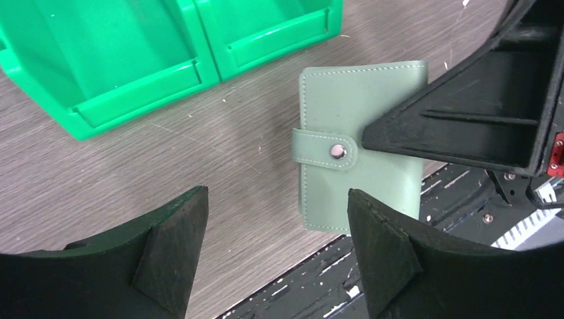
Query: Along the gripper's pointing direction, would the grey-green bifold card holder @ <349, 94> lie beyond a 3.1 centimetres advance?
A: No
B: Yes
Result: B
Query: How far left/right must the TCP travel to sit in line with the grey-green bifold card holder @ <349, 94>?
A: left by 4.3 centimetres
B: right by 4.3 centimetres
Result: B
